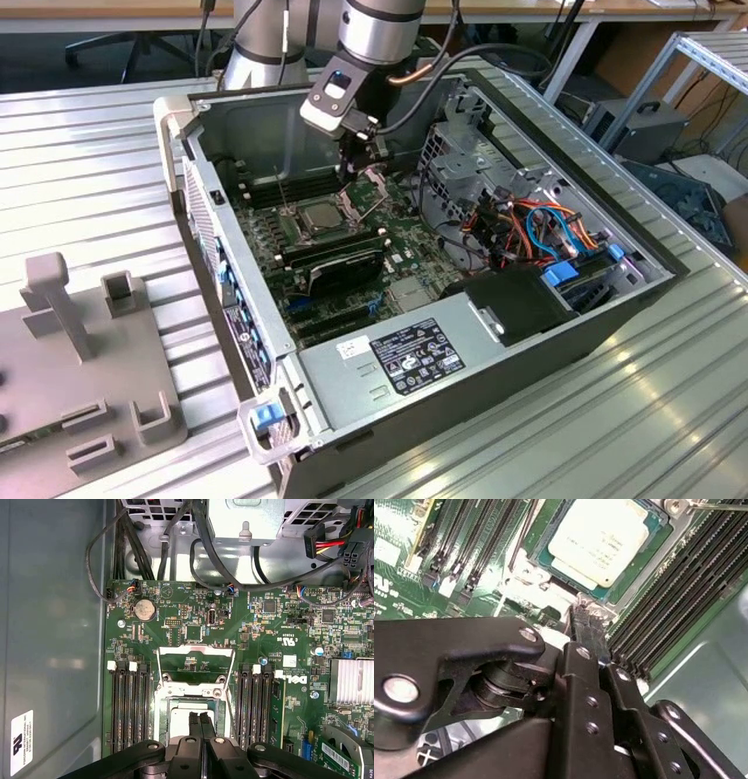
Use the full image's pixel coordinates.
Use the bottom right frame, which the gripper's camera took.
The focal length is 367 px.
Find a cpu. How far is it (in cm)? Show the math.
Pixel: (603, 535)
Opposite edges: (565, 514), (634, 557)
Apparent size = √((634 - 565)² + (557 - 514)²) = 81 px
Physical size ≈ 4.4 cm
Depth = focal length × physical size / apparent size = 367 × 4.4 / 81 = 19.9 cm
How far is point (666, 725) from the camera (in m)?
0.109
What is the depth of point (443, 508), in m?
0.188
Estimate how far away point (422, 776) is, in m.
0.065
